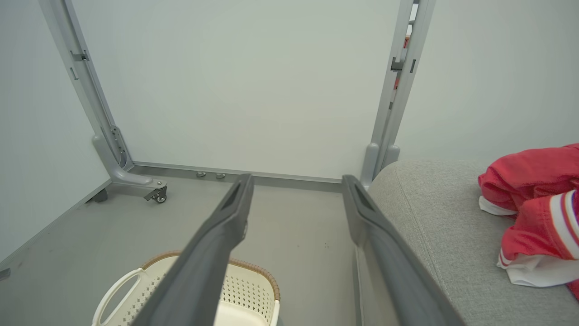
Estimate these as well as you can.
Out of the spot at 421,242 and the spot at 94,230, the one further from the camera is the spot at 94,230.
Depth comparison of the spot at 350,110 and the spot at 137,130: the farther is the spot at 137,130.
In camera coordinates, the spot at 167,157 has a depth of eighty-four centimetres.
